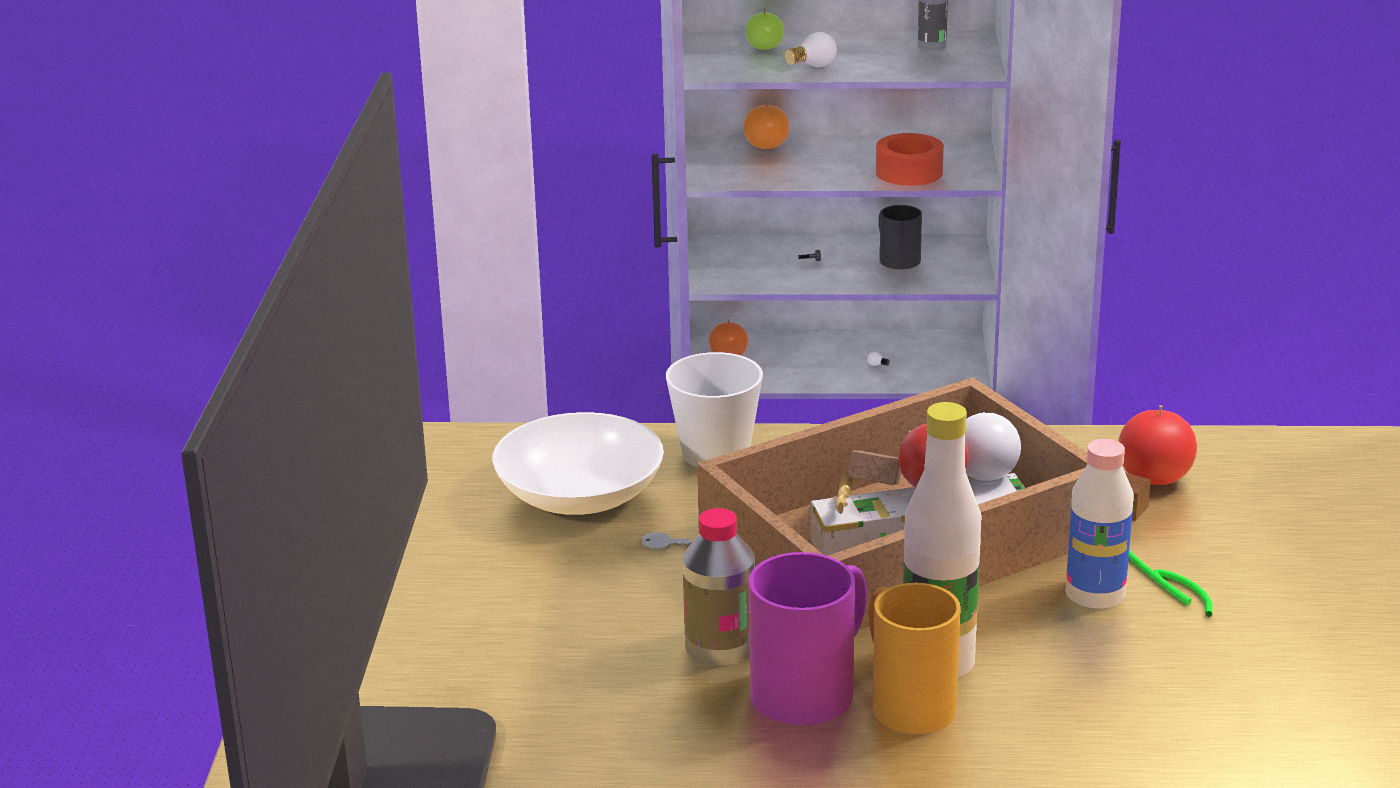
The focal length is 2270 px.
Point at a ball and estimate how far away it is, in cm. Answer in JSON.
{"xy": [991, 446], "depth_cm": 198.8}
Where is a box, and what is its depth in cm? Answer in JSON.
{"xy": [874, 467], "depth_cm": 199.8}
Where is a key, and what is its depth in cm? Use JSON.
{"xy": [661, 541], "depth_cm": 202.2}
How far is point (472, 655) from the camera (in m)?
1.878
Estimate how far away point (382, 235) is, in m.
1.716
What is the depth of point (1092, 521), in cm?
188.3
